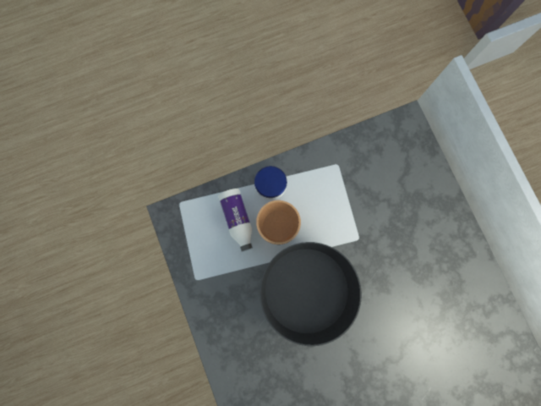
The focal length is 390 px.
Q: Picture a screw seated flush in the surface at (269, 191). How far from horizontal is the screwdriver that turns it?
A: Approximately 88 degrees
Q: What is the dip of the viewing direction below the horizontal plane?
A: Approximately 80 degrees
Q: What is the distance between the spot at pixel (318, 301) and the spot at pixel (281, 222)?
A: Approximately 0.221 m
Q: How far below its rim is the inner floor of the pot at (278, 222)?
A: Approximately 0.079 m
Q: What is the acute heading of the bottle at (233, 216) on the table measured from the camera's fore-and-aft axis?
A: Approximately 17 degrees
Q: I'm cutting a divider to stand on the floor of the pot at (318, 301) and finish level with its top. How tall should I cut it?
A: Approximately 0.107 m
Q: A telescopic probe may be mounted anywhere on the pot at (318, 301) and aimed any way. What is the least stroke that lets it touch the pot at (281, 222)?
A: Approximately 0.011 m
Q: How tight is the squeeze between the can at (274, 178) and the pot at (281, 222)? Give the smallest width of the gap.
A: Approximately 0.019 m
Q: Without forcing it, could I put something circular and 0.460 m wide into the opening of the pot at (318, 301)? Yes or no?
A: No
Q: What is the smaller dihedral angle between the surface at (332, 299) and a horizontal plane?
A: Approximately 0 degrees
